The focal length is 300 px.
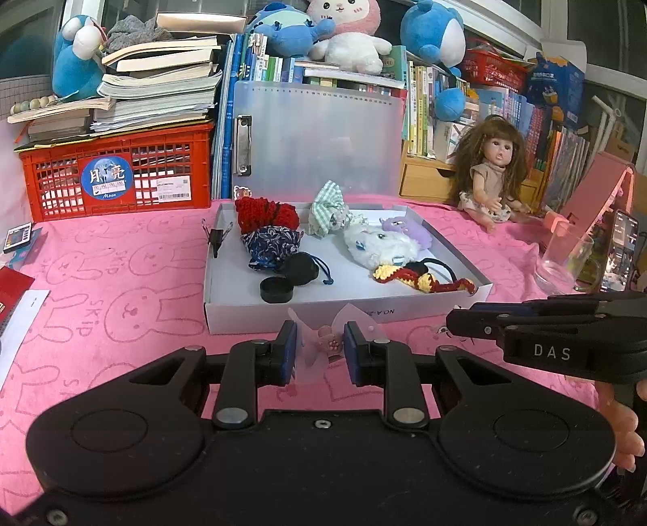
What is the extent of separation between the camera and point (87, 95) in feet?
1.146

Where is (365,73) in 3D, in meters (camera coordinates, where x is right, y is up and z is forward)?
(0.085, 0.356, 0.513)

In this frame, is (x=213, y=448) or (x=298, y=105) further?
(x=298, y=105)

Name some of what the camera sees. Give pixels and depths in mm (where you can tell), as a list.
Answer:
- pink cloth (121, 291): 272 mm
- purple plush (407, 230): 403 mm
- doll (495, 174): 563 mm
- shallow white tray (307, 318)
- black cap (276, 290): 298 mm
- small clear packet (313, 352)

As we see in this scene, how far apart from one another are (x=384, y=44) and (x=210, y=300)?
59.5 centimetres

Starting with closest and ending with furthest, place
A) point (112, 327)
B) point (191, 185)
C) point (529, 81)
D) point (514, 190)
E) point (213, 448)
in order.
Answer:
point (213, 448) < point (112, 327) < point (191, 185) < point (514, 190) < point (529, 81)

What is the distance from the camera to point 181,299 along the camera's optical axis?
0.280 m

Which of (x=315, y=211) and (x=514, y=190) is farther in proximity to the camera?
(x=514, y=190)

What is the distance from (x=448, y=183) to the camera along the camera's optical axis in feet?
2.081

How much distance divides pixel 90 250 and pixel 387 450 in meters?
0.439

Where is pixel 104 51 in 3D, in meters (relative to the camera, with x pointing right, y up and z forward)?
(-0.375, 0.350, 0.325)

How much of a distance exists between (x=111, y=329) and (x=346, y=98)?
19.72 inches

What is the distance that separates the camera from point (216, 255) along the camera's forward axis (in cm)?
33.1

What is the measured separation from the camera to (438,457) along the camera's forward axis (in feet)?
0.150

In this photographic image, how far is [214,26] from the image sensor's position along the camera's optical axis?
0.376 meters

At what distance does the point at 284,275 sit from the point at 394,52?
52.3 centimetres

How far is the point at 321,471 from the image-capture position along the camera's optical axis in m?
0.044

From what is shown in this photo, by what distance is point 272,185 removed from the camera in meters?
0.505
